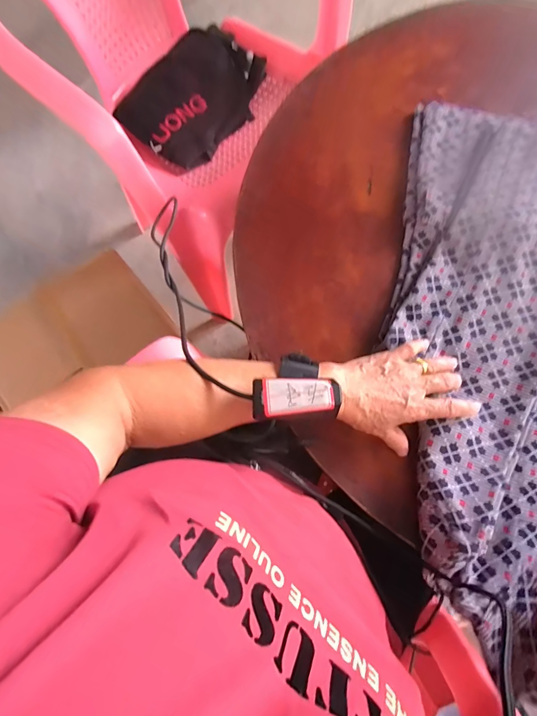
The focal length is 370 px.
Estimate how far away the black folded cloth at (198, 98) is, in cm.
68.0
